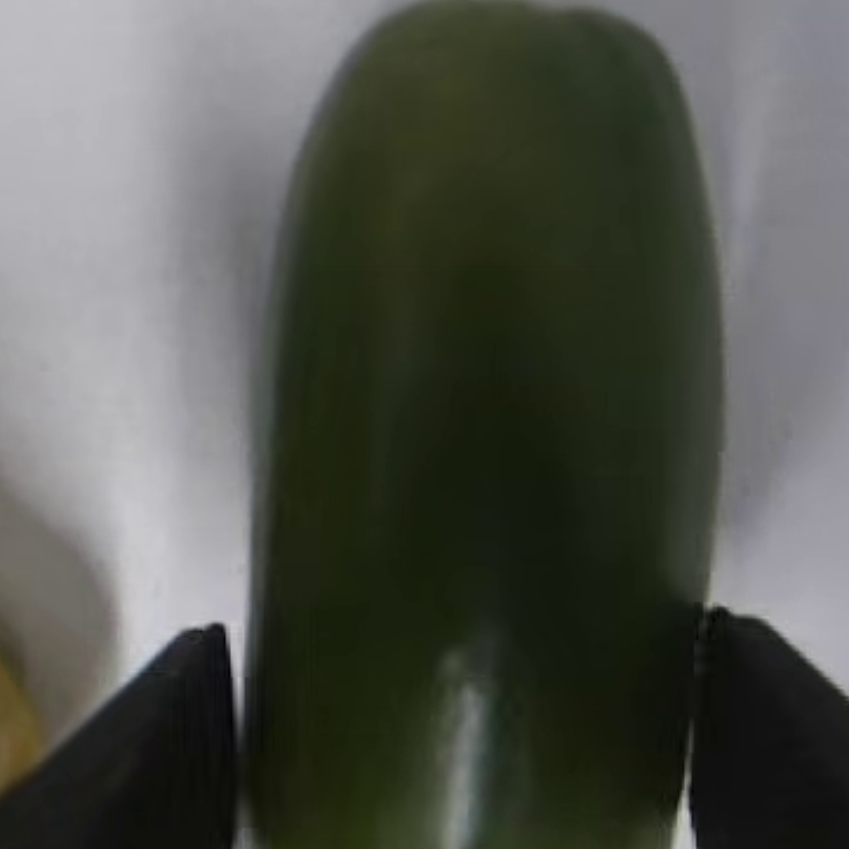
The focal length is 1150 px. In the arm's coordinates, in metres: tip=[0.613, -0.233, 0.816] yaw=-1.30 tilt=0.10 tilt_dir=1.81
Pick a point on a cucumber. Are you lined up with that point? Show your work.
Cucumber: pixel (480, 513)
Going straight down, the gripper lands at: (462, 688)
Offset right in the image ≈ 0.002 m
Offset up in the image ≈ 0.027 m
Image right, in the arm's axes = (cos(yaw), sin(yaw)) = (cos(-1.30), sin(-1.30)) = (0.267, -0.964)
Image up, in the arm's axes = (-sin(yaw), cos(yaw)) = (0.964, 0.267)
Move = offset right · image right + offset up · image up = 0.002 · (0.267, -0.964) + 0.027 · (0.964, 0.267) = (0.027, 0.005) m
Target = tip + move = (0.613, -0.233) + (0.027, 0.005) = (0.640, -0.228) m
Length of the move = √(0.027² + 0.005²) = 0.027 m
Lined up (within 0.02 m)? 0.027 ≥ 0.02, so no
